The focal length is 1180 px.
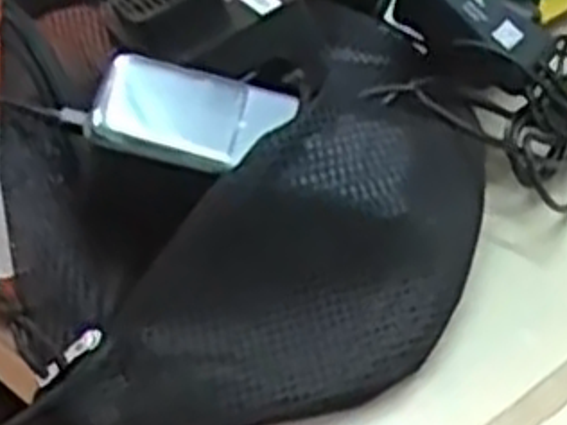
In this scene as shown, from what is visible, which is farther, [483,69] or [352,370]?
[483,69]

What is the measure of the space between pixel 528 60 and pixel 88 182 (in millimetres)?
199

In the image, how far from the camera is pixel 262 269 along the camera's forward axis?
1.370ft

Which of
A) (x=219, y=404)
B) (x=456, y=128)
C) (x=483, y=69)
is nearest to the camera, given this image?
(x=219, y=404)

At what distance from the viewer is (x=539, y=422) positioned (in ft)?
1.34

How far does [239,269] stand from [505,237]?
122mm

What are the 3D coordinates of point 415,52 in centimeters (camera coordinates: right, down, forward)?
(6.3, -7.6, 55.9)

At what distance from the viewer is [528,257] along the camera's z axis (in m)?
0.47

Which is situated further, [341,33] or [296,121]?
[341,33]

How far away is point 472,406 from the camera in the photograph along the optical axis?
416mm

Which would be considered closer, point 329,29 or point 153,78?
point 153,78

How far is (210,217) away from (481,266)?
0.372 feet

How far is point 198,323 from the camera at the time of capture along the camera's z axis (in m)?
0.42

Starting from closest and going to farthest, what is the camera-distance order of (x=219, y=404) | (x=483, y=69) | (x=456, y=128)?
(x=219, y=404)
(x=456, y=128)
(x=483, y=69)

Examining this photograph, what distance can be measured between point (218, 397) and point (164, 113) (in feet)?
0.35

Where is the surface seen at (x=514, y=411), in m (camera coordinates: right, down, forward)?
(0.082, 0.071, 0.414)

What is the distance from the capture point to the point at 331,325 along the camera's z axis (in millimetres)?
419

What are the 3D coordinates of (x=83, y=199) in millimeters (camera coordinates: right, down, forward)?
(-77, -5, 455)

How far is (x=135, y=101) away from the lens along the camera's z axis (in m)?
0.44

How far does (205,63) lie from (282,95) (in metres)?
0.04

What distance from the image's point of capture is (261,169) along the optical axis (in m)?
0.42

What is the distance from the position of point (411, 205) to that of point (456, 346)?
5.6cm

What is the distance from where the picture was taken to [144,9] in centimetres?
47.5
